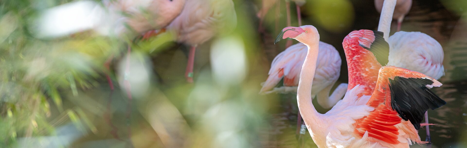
true width of the background flamingo seen at (293, 69) (feet)	0.9
range to the background flamingo seen at (293, 69) (feet)	5.9
